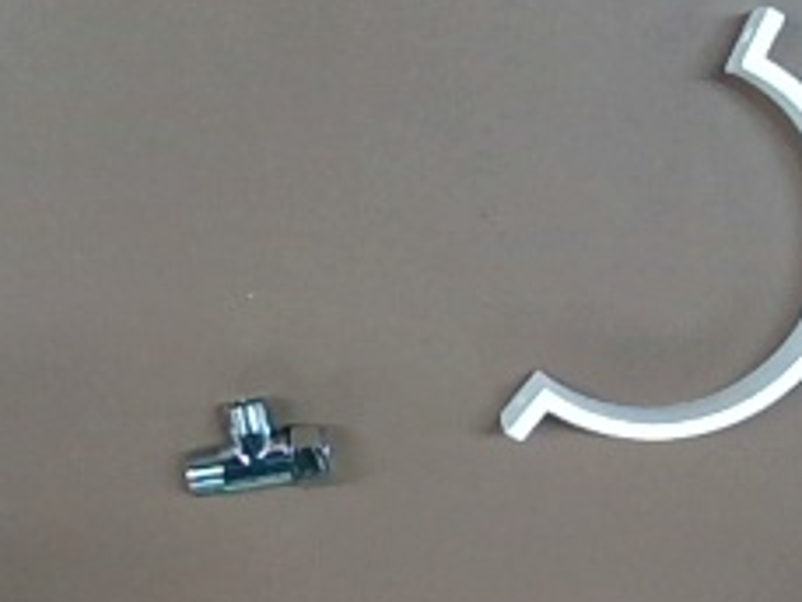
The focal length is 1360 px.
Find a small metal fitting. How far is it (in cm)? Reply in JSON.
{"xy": [264, 456], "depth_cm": 55.8}
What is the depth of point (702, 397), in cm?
56.2
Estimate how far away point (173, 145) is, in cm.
54.9
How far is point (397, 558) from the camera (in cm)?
57.8
